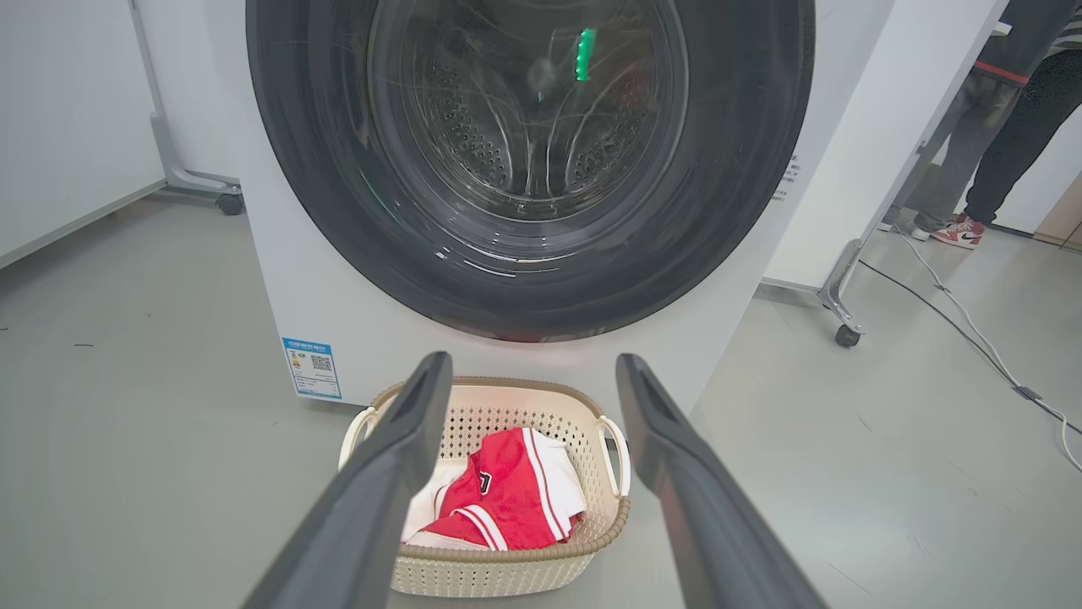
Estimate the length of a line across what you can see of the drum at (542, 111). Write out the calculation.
Real span ~ 27.7 cm
Edge pixels: (382, 108), (671, 114)
Apparent span = sqrt((671 - 382)**2 + (114 - 108)**2) = 289 px
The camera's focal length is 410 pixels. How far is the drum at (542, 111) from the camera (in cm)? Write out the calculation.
Depth = focal length * real span / apparent span = 410 * 27.7 / 289 = 39.3 cm
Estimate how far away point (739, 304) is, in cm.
48.7
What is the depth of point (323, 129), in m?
0.379
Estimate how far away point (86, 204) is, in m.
0.774
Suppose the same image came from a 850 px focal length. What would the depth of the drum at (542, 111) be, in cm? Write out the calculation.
Depth = focal length * real span / apparent span = 850 * 27.7 / 289 = 81.5 cm
